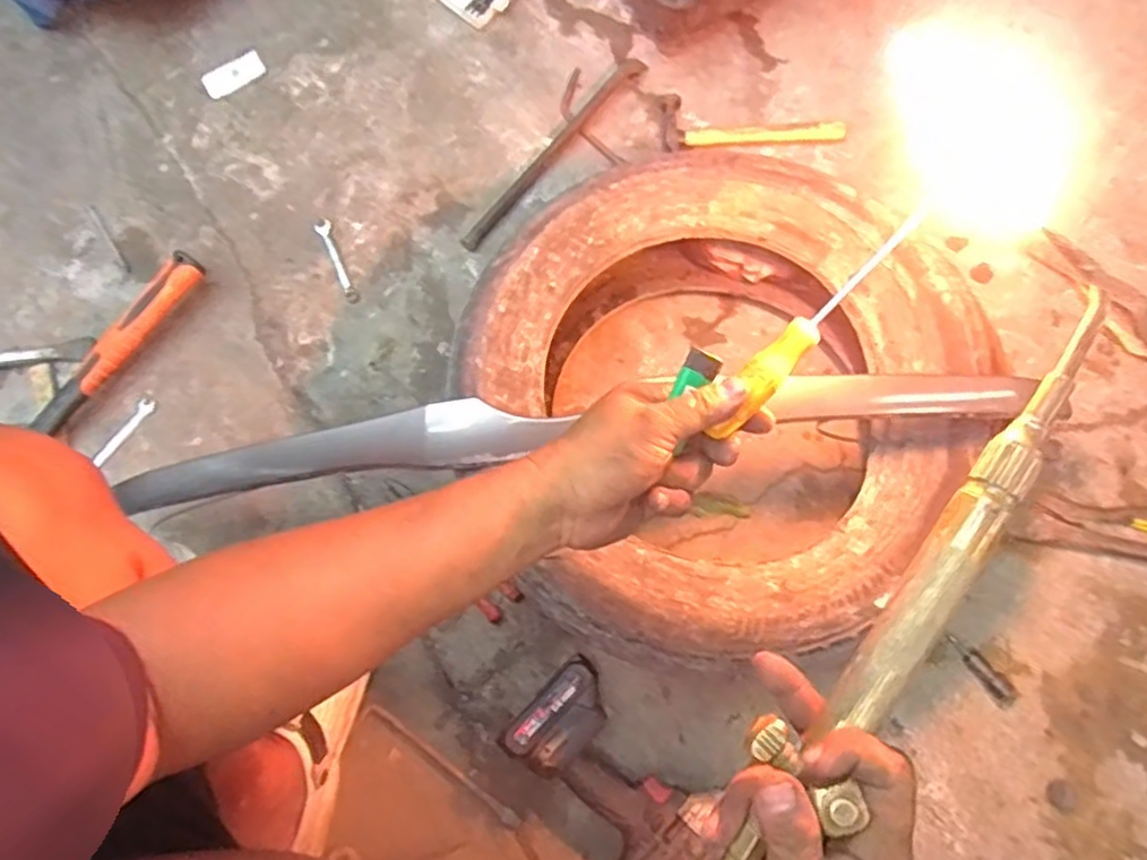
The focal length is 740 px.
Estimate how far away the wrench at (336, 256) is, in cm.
95.7
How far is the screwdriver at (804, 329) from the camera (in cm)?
46.0
